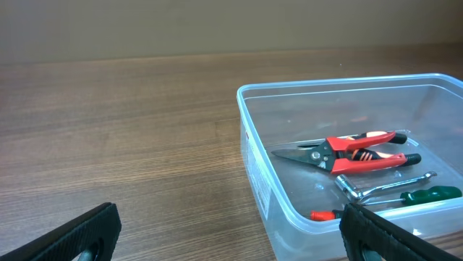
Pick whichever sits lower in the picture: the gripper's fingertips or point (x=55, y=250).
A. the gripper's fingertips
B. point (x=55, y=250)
B.
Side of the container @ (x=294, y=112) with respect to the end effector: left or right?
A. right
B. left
A.
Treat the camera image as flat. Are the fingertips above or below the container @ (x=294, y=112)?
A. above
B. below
B.
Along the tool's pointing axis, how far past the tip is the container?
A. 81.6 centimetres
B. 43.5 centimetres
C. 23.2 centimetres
C.
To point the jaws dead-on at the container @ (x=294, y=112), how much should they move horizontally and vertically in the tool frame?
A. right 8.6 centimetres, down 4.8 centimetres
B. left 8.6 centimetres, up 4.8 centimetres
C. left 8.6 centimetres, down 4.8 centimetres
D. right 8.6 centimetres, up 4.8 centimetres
A.
